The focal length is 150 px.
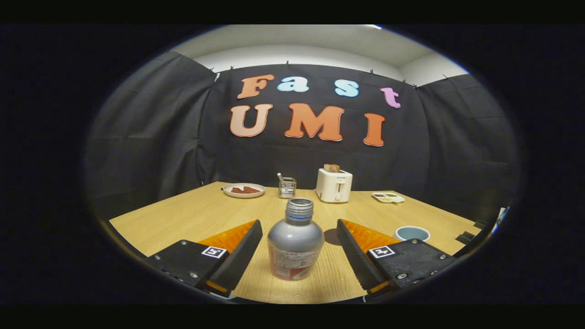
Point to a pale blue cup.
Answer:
(412, 233)

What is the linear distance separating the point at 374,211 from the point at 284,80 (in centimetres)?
110.1

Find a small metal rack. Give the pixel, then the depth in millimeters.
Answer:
(287, 186), 677 millimeters

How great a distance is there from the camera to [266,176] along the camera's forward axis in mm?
993

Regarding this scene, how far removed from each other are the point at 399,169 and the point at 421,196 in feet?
1.244

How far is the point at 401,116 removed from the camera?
86.3 cm

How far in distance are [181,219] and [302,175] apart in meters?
0.761

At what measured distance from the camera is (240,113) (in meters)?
0.958

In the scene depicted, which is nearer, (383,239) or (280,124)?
(383,239)

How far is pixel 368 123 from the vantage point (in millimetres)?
901

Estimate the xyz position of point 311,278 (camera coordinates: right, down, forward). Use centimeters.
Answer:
(2.5, 20.7, 18.6)

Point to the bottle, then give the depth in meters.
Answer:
(295, 242), 0.145 meters

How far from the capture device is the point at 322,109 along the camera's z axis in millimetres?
915

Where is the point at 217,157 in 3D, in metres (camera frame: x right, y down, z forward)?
(-0.592, -0.114, 1.012)

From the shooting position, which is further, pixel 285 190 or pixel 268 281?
pixel 285 190

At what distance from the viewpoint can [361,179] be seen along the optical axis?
3.105 ft

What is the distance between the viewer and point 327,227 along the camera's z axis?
1.335ft

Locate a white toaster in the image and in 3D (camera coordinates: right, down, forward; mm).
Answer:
(334, 185), at (164, 72, 624)

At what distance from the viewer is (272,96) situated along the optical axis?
3.042 ft

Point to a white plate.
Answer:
(244, 190)

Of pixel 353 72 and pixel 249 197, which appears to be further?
pixel 353 72

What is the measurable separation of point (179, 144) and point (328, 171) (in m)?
1.021

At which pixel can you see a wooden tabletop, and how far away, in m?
(192,215), 0.366 m
